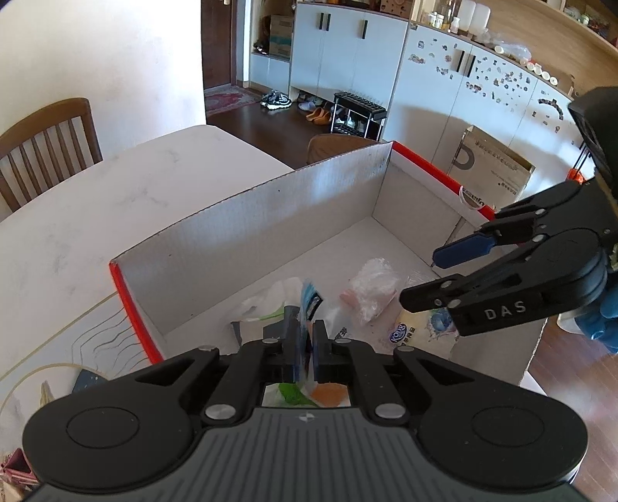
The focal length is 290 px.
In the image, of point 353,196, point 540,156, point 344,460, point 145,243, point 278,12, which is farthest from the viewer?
point 278,12

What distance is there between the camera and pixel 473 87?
123.4 centimetres

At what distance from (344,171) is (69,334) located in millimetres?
330

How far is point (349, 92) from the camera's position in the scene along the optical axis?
1819 mm

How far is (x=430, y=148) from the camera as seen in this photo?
1.646m

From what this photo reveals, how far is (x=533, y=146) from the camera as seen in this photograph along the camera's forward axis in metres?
1.154

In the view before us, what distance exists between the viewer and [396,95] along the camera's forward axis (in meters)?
1.598

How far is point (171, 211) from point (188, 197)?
0.033 m

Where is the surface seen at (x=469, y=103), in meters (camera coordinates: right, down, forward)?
(0.910, -0.885, 1.306)

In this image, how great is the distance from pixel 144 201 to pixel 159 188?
3.1 cm

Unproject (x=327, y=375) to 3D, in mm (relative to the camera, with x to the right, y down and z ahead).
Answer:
(5, 40, 92)

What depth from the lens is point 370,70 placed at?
63.33 inches

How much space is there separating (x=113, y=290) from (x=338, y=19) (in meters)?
2.130

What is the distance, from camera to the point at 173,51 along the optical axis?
0.781 meters

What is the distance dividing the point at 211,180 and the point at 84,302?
0.780ft

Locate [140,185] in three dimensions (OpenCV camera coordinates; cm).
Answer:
(-25.2, -10.5, 36.1)

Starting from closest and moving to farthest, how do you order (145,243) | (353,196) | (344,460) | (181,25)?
(344,460)
(145,243)
(353,196)
(181,25)

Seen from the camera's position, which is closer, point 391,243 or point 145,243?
point 145,243

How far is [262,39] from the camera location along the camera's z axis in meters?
2.018

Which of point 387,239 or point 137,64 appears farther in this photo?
point 137,64

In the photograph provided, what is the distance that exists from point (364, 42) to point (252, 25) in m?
1.228

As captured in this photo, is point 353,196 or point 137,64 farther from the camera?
point 137,64

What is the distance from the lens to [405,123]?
1673 millimetres
